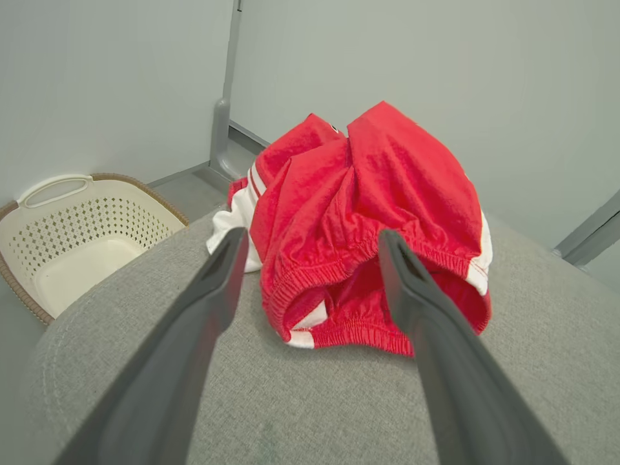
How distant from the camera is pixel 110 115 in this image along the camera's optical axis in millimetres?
526

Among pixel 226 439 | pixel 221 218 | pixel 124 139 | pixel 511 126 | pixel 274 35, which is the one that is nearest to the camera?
pixel 226 439

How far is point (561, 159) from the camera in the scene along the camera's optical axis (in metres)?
0.624

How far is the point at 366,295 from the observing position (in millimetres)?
239

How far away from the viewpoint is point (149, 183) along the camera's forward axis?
69.2 centimetres

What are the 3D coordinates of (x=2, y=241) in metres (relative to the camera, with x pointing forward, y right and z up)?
(0.459, -0.474, -0.014)

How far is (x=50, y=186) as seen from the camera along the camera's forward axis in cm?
51.3

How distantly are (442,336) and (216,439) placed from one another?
0.174 meters

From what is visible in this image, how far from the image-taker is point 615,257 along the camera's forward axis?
659 millimetres

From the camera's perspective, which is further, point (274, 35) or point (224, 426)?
point (274, 35)

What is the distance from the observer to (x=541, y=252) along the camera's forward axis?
1.363 feet

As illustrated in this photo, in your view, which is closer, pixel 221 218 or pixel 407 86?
pixel 221 218

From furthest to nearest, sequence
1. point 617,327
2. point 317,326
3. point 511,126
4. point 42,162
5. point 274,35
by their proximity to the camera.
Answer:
point 274,35, point 511,126, point 42,162, point 617,327, point 317,326

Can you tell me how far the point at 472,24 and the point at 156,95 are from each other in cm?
61.6

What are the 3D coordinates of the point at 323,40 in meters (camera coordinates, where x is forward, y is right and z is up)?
(0.741, 0.034, 0.464)

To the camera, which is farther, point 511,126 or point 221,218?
point 511,126

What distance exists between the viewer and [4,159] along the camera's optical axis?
0.430 metres

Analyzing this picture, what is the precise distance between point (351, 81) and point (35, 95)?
2.040ft

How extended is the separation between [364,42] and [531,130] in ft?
1.310

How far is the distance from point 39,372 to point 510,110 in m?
0.798

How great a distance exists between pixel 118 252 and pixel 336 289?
58.6 cm

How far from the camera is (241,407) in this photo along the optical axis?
0.646ft

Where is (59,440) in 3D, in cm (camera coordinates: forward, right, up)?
(17.5, -14.4, -12.1)
